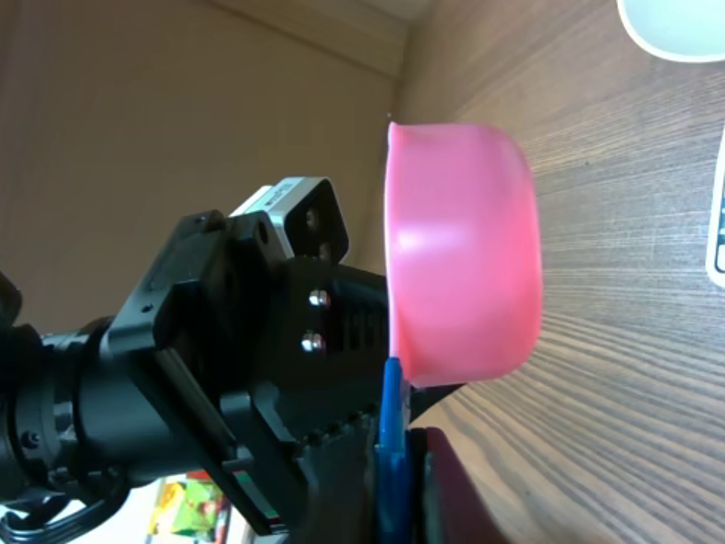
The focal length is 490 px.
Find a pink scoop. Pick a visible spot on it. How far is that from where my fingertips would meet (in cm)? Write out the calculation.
Where the fingertips would meet: at (397, 451), depth ~ 9.5 cm
Pink scoop: at (461, 204), depth ~ 11.1 cm
Ahead = object depth - fingertip depth = 11.1 - 9.5 = 1.6 cm
Right of the fingertips ~ 1.4 cm
Down from the fingertips ~ -5.0 cm
Distance = sqrt(ahead**2 + right**2 + down**2) = sqrt(1.6**2 + 1.4**2 + (-5.0)**2) = 5.4 cm
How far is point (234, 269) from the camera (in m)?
0.15
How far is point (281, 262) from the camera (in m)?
0.17
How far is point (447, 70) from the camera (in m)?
0.70
